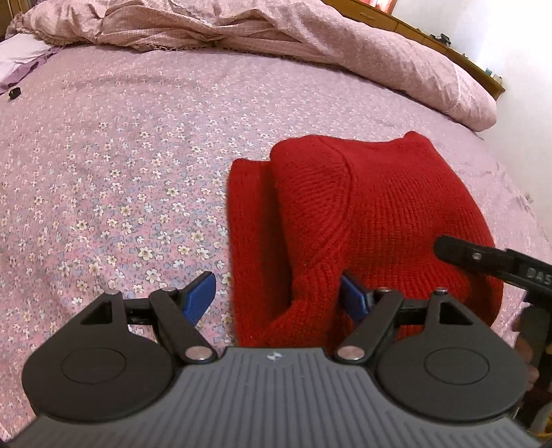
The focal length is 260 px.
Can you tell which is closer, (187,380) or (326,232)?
(187,380)

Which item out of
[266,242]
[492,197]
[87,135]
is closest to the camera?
[266,242]

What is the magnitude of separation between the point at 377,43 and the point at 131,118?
0.648m

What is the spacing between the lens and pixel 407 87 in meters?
0.645

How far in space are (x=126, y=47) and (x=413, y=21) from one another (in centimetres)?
287.2

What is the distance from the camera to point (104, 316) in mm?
76

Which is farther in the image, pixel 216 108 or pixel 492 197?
pixel 492 197

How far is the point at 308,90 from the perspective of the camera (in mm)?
482

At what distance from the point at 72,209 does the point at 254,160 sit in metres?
0.205

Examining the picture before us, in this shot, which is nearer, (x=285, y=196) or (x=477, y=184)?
(x=285, y=196)

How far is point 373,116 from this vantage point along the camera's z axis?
1.610ft

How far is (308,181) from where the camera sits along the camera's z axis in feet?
0.591

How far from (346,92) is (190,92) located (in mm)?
355

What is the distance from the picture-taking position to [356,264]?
0.150m

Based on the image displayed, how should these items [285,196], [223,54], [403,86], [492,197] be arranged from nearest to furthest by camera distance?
[285,196], [492,197], [223,54], [403,86]

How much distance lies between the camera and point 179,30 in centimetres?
47.7

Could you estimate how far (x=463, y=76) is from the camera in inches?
28.01

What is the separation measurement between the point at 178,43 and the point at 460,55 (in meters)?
2.270

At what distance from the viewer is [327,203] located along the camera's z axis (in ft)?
0.547

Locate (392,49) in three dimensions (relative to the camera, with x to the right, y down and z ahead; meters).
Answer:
(0.335, -0.483, 0.571)

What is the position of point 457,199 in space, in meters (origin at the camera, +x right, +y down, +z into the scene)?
(0.157, -0.016, 0.182)

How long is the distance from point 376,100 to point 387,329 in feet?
2.060

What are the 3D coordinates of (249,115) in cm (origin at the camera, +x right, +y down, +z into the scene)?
(-3.9, -15.1, 35.9)
